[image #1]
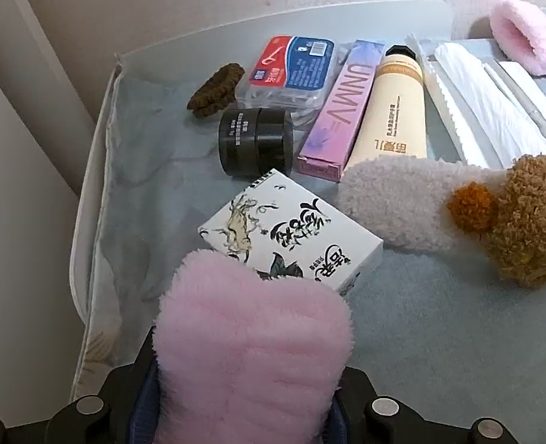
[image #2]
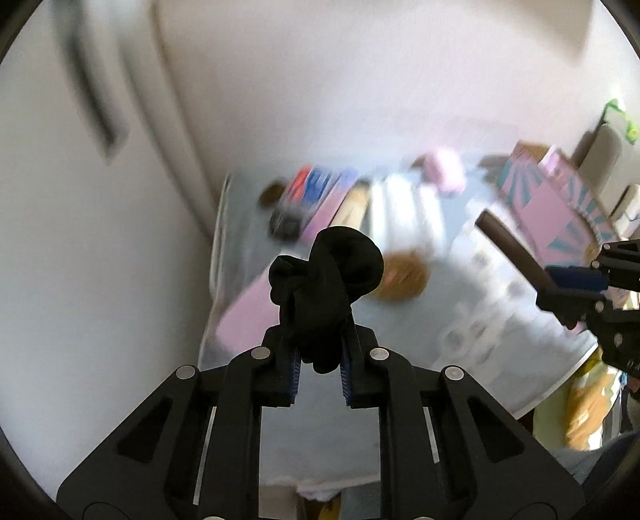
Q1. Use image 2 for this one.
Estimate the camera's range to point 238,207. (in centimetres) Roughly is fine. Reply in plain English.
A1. Depth: 32 cm.

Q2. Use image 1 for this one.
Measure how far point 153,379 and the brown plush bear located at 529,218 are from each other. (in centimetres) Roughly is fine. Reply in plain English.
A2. Just about 13 cm.

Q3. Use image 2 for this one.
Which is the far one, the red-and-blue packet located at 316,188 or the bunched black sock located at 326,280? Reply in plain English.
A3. The red-and-blue packet.

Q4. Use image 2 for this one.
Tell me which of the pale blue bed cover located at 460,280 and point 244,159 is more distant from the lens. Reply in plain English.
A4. Point 244,159 is more distant.

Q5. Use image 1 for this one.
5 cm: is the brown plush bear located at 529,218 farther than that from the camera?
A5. yes

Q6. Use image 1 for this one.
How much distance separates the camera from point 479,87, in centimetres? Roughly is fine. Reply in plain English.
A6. Estimated at 22 cm.

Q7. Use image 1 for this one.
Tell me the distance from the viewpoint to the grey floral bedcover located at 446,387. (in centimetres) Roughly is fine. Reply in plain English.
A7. 11 cm or so.

